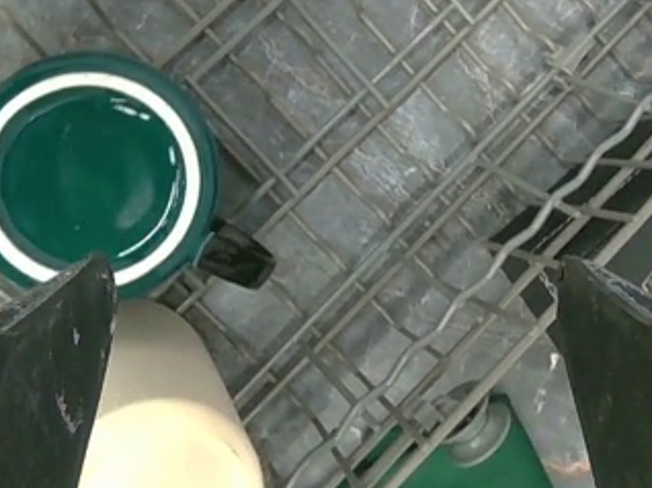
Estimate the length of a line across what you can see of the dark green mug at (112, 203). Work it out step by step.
Actual span ≈ 7.8 cm
Edge pixels: (100, 53), (121, 297)
Span in pixels = √((121 - 100)² + (297 - 53)²) = 245 px
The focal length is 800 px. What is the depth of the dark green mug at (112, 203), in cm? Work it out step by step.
Depth = focal length × actual span / span in pixels = 800 × 7.8 / 245 = 25.5 cm
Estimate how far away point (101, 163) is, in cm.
25.4
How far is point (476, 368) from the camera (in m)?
0.394
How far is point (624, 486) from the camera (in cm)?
11.5
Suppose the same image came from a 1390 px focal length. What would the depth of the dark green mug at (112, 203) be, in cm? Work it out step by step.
Depth = focal length × actual span / span in pixels = 1390 × 7.8 / 245 = 44.3 cm
